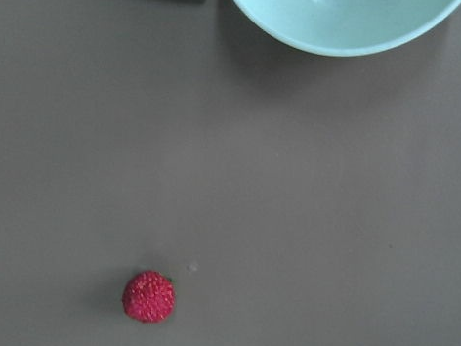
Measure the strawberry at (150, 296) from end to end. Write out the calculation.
Physical size ~ 3.0 cm
Endpoints: (122, 296), (174, 296)
Size in pixels = 174 - 122 = 52 px
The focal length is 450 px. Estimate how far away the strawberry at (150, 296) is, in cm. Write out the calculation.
Depth = focal length * physical size / size in pixels = 450 * 3.0 / 52 = 26.0 cm
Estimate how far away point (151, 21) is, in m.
0.28
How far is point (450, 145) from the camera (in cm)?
26.0
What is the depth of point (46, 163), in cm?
30.0
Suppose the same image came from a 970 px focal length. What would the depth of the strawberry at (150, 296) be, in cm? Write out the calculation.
Depth = focal length * physical size / size in pixels = 970 * 3.0 / 52 = 56.0 cm
